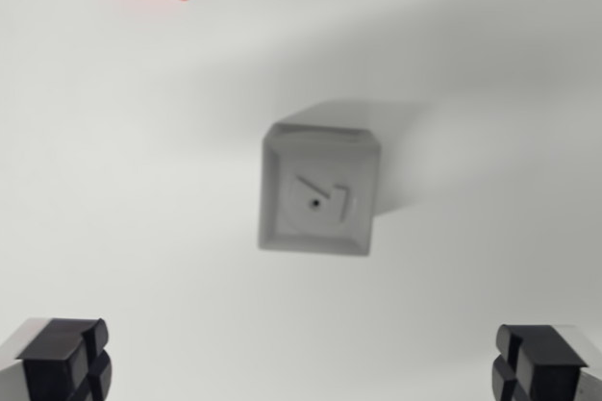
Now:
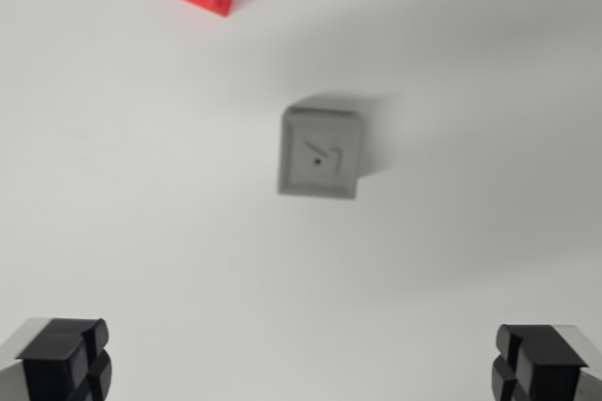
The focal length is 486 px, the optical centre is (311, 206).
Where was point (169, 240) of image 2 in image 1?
[121, 300]
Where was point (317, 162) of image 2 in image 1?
[315, 204]
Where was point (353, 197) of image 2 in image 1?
[366, 253]
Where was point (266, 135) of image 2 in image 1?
[247, 161]
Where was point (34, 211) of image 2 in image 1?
out of view
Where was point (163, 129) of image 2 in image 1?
[105, 154]
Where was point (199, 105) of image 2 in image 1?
[154, 121]
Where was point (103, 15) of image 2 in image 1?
[17, 0]
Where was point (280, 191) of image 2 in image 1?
[263, 246]
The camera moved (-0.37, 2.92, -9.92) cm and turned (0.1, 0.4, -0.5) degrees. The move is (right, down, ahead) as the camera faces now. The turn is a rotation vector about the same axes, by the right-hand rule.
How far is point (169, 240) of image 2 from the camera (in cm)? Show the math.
Match in image 1: (121, 300)
Lens distortion: small
With the camera's turn undone = (121, 300) rotated by (-0.1, -0.4, 0.5) degrees = (116, 299)
Parallax in y = 299 − 240 = 59 px
Pixels from centre = 299 − 206 = 93 px
Depth = (focal length × move down − pixels from centre × move ahead) ÷ parallax = (486 × 2.92 − 93 × (-9.92)) ÷ 59 = (1419.12 − (-922.56)) ÷ 59 = 2341.68 ÷ 59 = 39.7 cm
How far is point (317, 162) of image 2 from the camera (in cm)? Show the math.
Match in image 1: (315, 204)
Lens distortion: small
With the camera's turn undone = (315, 204) rotated by (-0.1, -0.4, 0.5) degrees = (312, 205)
Parallax in y = 205 − 162 = 43 px
Pixels from centre = 205 − 206 = -1 px
Depth = (focal length × move down − pixels from centre × move ahead) ÷ parallax = (486 × 2.92 − (-1) × (-9.92)) ÷ 43 = (1419.12 − 9.92) ÷ 43 = 1409.2 ÷ 43 = 32.8 cm
